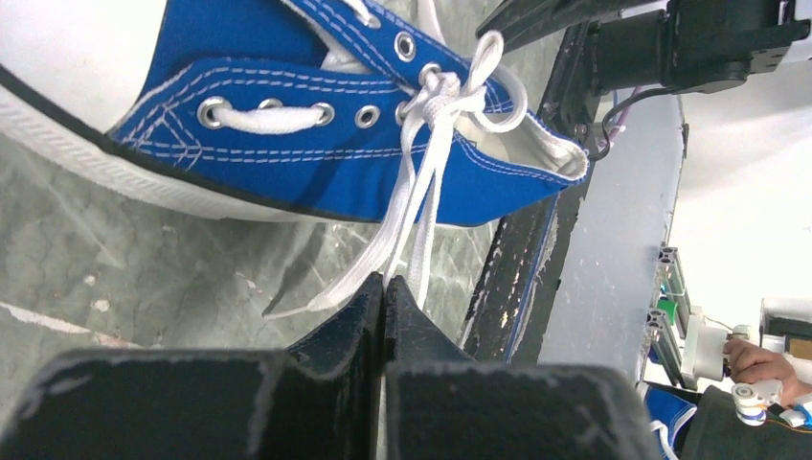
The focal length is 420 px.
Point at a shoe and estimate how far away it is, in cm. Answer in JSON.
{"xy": [246, 109], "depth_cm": 12.1}
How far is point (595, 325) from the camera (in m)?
0.478
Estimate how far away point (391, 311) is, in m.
0.105
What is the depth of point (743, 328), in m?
0.852
